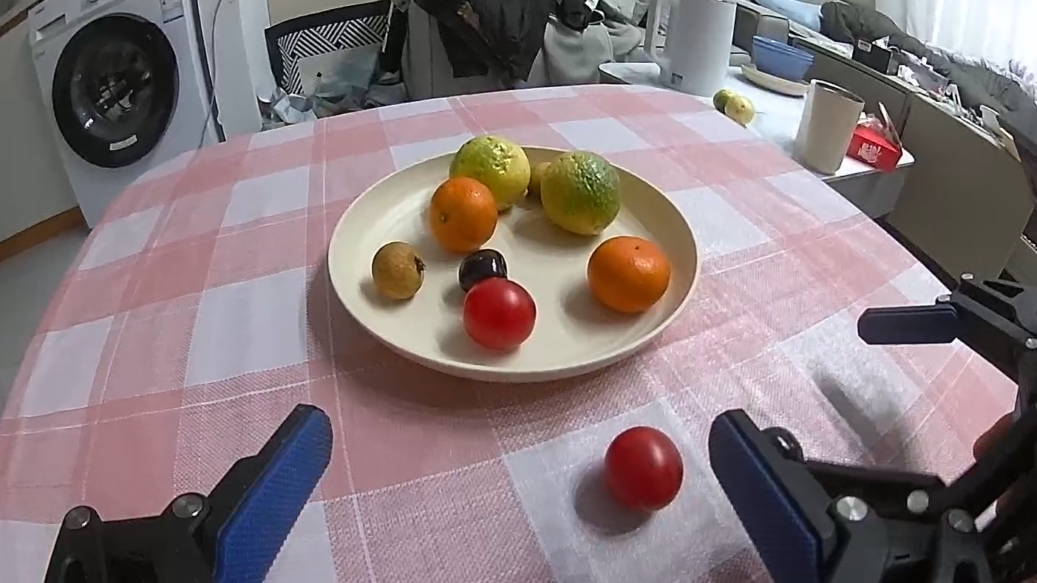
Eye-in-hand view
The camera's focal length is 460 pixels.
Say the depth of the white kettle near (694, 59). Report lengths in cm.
78.2
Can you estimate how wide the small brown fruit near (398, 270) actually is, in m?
0.026
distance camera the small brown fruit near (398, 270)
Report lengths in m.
0.214
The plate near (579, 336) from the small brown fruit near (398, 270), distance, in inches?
3.6
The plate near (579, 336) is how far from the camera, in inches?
8.3
